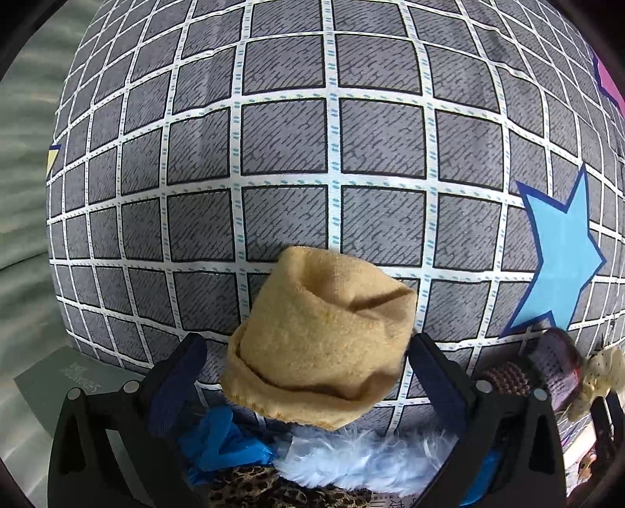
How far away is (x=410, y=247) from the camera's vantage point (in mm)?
95

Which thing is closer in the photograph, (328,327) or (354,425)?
(328,327)

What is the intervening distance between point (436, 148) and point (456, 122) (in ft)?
0.062

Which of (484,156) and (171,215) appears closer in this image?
(484,156)

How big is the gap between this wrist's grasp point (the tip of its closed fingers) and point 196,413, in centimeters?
10.4

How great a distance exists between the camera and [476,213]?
0.284 ft

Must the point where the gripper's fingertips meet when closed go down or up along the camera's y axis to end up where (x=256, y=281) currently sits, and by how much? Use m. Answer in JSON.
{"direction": "up", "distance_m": 0.028}

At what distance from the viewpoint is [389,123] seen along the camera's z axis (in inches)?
3.27

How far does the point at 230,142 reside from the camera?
0.306 feet

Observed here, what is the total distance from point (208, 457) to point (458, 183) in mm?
194

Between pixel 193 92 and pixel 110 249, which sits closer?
pixel 193 92

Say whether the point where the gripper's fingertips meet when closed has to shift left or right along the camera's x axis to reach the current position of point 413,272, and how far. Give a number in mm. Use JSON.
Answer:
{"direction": "right", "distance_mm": 47}

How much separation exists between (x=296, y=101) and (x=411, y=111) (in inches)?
1.95

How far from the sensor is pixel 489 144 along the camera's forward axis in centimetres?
7.7

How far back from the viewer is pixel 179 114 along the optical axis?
0.092 meters

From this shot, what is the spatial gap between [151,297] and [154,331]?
0.025m

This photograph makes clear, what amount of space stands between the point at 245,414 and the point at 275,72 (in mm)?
197

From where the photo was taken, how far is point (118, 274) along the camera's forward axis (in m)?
0.120

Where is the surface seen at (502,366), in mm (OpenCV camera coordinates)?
(121, 62, 102)

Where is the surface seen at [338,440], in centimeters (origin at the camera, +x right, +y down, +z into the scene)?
(2.1, 11.5, 12.7)

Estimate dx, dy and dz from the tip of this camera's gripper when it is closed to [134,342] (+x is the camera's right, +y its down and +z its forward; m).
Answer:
(-0.124, 0.020, 0.004)

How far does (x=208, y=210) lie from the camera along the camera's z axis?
4.04 inches

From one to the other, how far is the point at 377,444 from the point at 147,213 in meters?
0.204

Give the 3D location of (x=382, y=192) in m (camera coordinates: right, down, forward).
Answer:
(0.031, -0.030, 0.091)

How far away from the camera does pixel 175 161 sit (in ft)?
0.322
